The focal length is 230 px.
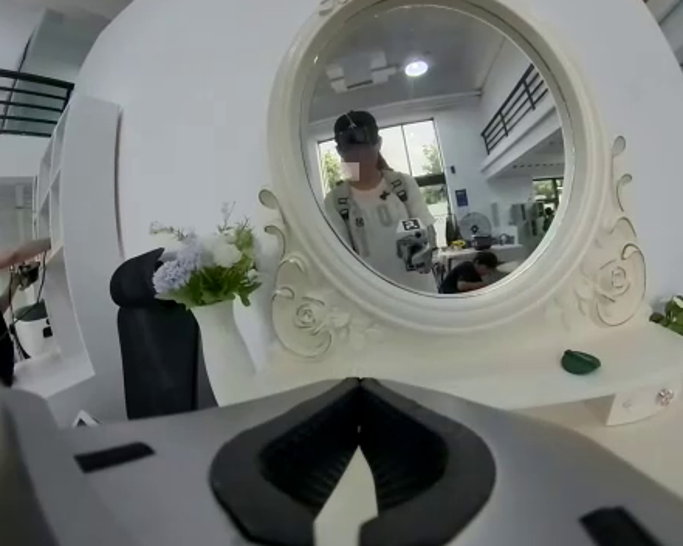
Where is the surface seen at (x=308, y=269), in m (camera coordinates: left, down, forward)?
(0.054, -0.005, 0.389)

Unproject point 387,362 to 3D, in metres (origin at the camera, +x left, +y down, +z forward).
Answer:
(-0.076, 0.151, 0.374)

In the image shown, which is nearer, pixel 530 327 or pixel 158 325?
pixel 530 327

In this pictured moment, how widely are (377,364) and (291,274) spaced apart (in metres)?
0.212

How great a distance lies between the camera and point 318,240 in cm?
37.0

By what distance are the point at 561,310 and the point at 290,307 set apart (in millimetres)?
453

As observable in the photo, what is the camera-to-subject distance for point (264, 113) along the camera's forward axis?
38.8 cm

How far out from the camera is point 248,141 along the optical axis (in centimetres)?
41.0

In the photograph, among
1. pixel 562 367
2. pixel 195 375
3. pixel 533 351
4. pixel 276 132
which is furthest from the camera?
pixel 195 375

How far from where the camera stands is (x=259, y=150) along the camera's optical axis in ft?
1.322

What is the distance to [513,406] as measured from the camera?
0.211 metres

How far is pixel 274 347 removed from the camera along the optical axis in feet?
1.451

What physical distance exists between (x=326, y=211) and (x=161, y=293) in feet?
0.952

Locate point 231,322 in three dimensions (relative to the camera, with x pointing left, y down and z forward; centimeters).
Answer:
(20.3, 9.1, 41.1)

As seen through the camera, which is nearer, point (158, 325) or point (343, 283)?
point (343, 283)

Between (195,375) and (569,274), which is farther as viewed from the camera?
(195,375)

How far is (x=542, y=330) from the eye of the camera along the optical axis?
286mm

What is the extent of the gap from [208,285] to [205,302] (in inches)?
1.25

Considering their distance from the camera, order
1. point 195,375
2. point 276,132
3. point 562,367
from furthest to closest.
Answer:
1. point 195,375
2. point 276,132
3. point 562,367

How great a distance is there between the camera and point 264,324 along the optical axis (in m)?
0.454

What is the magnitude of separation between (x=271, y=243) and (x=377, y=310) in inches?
8.57

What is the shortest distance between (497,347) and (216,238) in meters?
0.470

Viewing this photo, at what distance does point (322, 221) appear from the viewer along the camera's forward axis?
37.6cm
